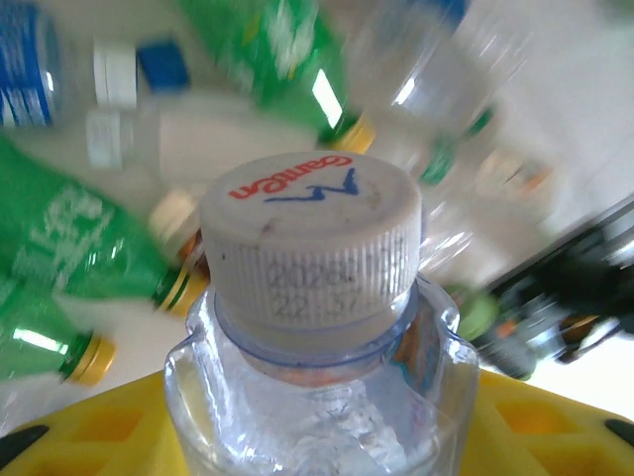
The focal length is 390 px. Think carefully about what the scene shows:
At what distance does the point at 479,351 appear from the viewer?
341 millimetres

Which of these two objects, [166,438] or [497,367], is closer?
[166,438]

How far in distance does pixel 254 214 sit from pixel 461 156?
283mm

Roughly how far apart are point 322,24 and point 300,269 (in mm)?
171

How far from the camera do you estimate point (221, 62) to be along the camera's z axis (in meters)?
0.20

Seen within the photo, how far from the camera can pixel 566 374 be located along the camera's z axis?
46.9cm

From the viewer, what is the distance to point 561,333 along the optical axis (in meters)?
0.44

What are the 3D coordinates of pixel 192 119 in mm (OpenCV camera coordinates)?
(-88, -83, 274)

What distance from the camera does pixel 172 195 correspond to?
0.25 meters

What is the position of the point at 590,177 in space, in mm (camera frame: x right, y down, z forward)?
(320, -71, 451)

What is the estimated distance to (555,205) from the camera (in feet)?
1.41

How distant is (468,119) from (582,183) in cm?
22.6

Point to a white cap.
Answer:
[312,242]

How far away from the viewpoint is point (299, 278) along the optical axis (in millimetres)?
61

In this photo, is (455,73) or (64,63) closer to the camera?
(64,63)

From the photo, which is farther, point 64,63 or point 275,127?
point 275,127

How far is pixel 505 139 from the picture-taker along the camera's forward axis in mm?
394

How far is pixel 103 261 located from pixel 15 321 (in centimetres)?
5.2

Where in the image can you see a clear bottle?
(317, 397)
